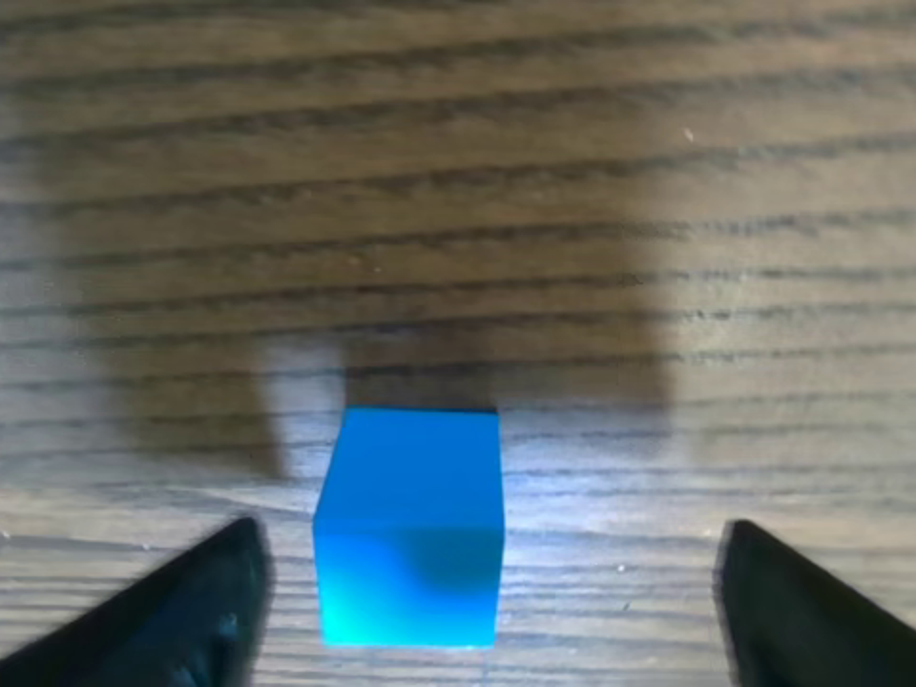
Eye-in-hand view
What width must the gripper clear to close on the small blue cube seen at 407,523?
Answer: 26 mm
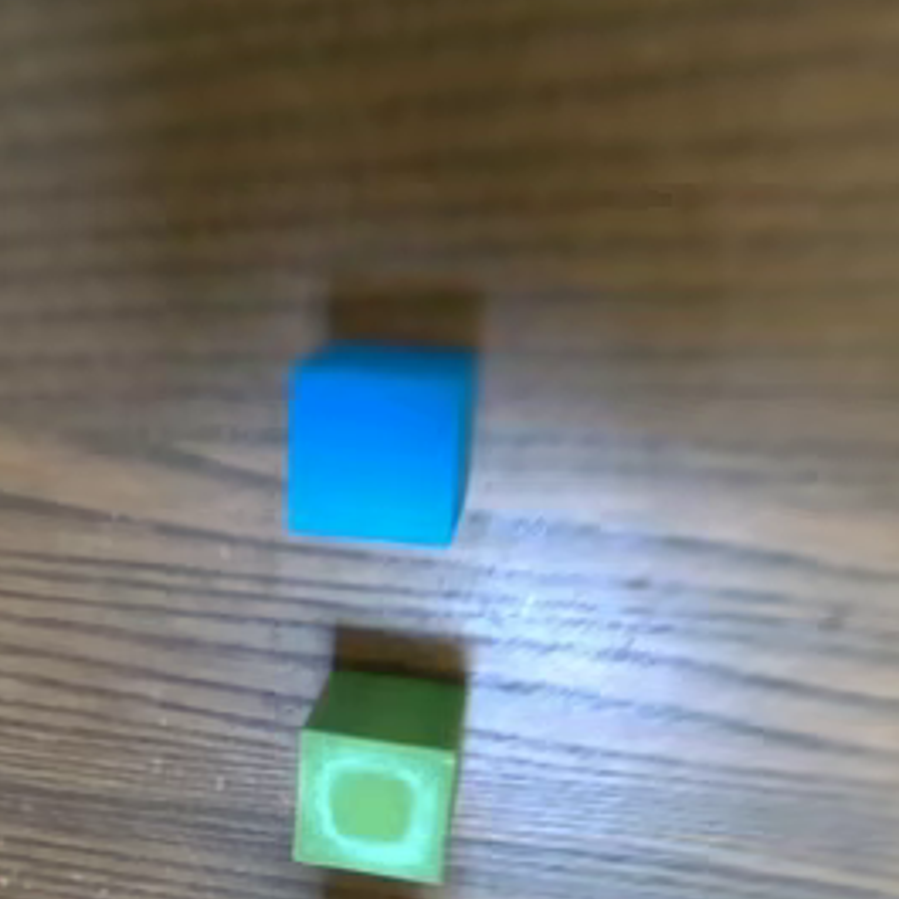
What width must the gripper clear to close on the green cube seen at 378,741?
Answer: 26 mm
